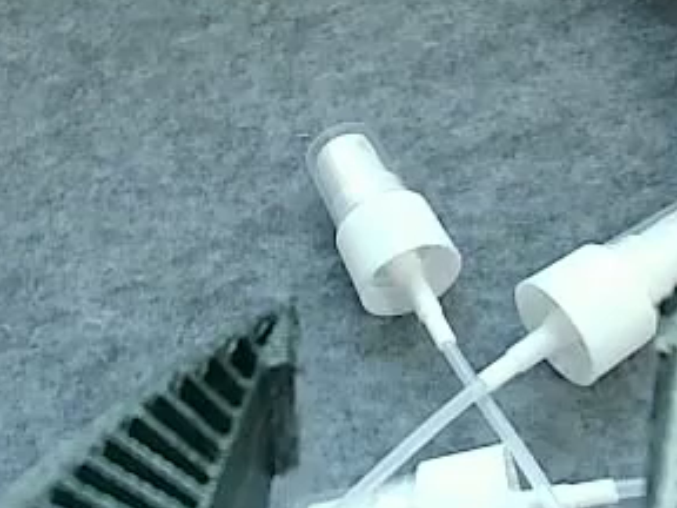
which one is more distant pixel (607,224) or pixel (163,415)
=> pixel (607,224)
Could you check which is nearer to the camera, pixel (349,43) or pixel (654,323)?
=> pixel (654,323)
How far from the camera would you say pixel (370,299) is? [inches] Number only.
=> 8.8
